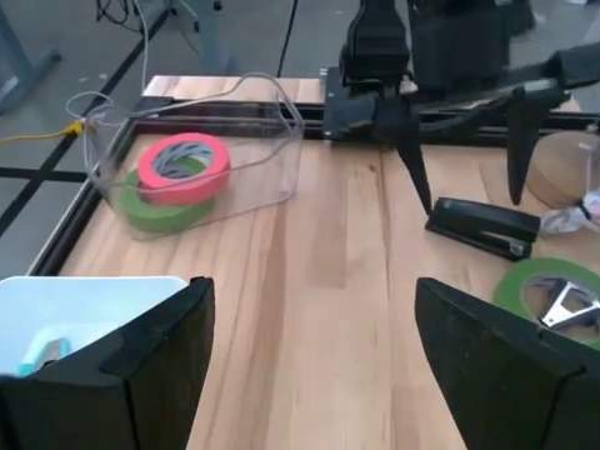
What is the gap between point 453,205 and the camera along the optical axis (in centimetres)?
48.6

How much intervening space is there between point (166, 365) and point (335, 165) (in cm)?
54.5

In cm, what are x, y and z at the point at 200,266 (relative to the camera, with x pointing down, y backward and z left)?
(5.0, -47.8, 11.9)

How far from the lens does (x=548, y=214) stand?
0.502 metres

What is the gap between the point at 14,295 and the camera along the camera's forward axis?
371 mm

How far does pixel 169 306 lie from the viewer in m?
0.084

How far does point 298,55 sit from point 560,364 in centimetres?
279.5

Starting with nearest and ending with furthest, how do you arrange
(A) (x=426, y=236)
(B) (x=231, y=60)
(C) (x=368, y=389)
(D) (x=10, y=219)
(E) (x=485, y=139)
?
(C) (x=368, y=389)
(A) (x=426, y=236)
(E) (x=485, y=139)
(D) (x=10, y=219)
(B) (x=231, y=60)

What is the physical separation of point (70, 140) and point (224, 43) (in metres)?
1.265

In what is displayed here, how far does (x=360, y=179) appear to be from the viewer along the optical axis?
0.577 meters

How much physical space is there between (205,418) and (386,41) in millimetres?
480

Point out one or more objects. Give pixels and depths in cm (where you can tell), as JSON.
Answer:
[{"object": "metal stapler remover", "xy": [560, 304], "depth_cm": 41.9}, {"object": "clear bin", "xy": [254, 149]}]

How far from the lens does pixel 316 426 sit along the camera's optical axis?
0.361m

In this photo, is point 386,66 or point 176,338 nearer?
point 176,338

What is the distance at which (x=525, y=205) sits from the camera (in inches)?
21.27

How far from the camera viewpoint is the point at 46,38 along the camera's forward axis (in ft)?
9.329

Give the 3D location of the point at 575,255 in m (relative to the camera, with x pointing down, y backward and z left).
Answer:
(0.036, -0.487, -0.325)

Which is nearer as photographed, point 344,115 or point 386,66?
point 344,115
